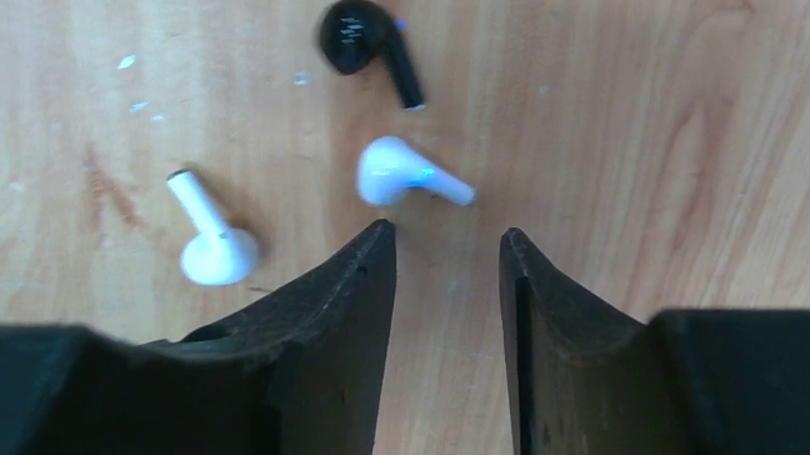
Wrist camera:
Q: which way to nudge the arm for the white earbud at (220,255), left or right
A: left
